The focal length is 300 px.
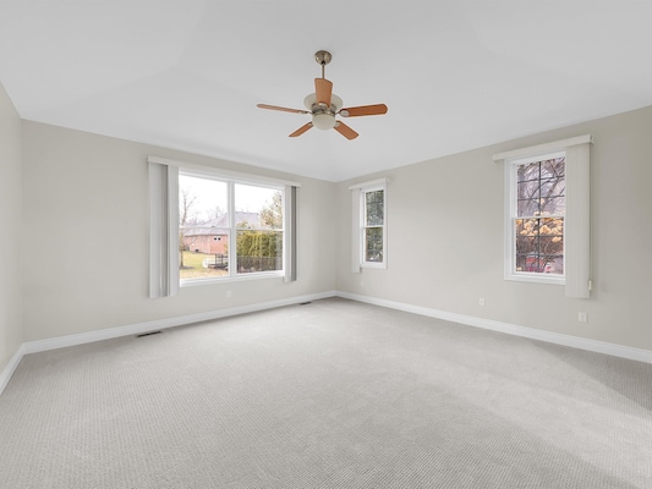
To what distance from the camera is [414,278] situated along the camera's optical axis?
5014mm

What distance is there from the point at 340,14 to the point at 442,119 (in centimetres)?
199

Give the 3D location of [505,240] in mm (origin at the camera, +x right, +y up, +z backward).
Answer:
(2416, 55, -3840)

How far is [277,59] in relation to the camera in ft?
9.75

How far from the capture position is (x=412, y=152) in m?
4.74

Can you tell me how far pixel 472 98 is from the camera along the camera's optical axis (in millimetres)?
3329

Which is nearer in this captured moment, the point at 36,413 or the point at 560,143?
the point at 36,413

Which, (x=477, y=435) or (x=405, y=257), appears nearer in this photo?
(x=477, y=435)

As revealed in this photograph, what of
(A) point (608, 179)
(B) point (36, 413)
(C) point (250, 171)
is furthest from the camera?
(C) point (250, 171)

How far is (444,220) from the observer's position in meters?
4.53

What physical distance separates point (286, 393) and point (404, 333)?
1989 millimetres

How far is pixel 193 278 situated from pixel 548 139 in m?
5.24

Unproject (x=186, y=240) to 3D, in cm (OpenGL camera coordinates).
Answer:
(-208, 6, -480)

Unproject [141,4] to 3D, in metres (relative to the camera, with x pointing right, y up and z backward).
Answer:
(-1.33, 1.76, -2.34)

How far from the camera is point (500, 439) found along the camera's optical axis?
5.94ft

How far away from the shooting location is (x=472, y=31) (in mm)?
2470

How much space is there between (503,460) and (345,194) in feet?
17.3

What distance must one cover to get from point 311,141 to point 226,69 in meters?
1.96

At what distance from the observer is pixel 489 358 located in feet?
9.98

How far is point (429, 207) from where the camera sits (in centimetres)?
474

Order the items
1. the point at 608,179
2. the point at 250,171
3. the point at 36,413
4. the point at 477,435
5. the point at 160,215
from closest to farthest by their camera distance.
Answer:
the point at 477,435, the point at 36,413, the point at 608,179, the point at 160,215, the point at 250,171

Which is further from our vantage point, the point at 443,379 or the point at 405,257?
the point at 405,257

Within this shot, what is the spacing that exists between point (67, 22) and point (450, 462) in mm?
3985
